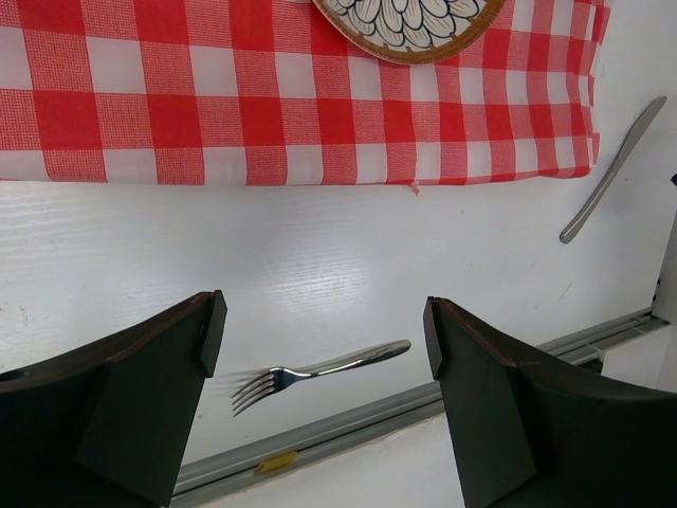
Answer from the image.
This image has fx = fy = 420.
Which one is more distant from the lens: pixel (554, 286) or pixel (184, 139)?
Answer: pixel (554, 286)
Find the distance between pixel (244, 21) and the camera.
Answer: ~27.2cm
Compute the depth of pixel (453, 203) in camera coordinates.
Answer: ~41.0cm
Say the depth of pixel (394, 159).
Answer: ~33.4cm
